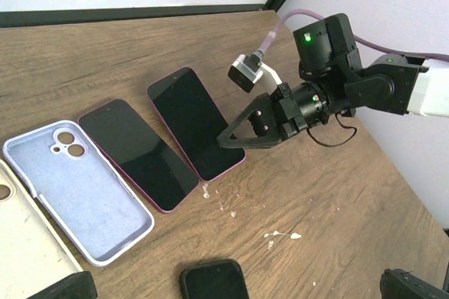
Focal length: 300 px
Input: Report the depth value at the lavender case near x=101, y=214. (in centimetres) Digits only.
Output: 31
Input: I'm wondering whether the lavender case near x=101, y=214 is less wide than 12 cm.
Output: yes
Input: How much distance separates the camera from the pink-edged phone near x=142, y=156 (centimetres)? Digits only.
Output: 36
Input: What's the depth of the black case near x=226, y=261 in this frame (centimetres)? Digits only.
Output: 35
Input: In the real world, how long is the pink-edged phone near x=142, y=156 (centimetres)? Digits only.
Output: 15
